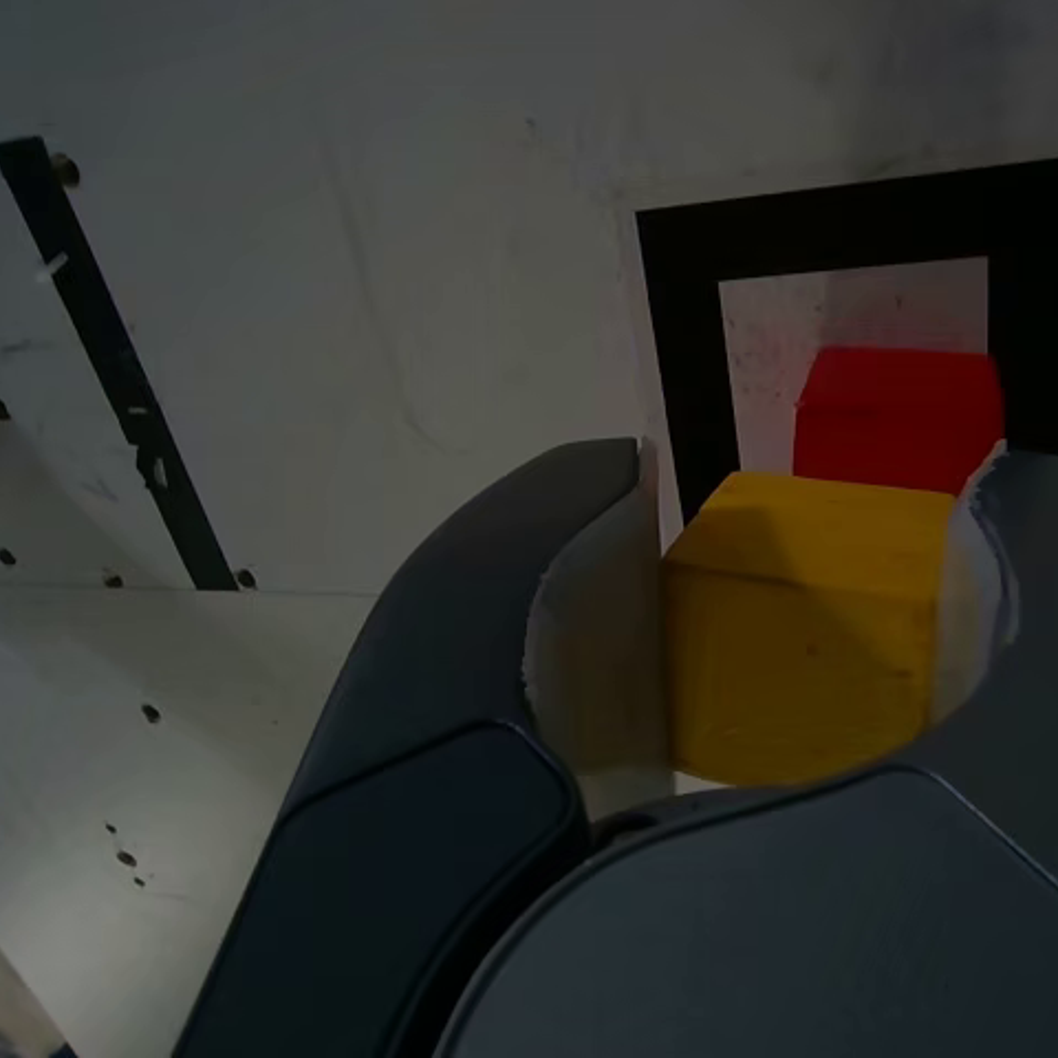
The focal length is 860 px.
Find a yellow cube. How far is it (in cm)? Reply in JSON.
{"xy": [750, 607], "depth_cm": 11.3}
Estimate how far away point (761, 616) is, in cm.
11.3
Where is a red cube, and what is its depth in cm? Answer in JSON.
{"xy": [889, 417], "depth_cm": 17.0}
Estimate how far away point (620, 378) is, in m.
0.23
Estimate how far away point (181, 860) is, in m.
0.41
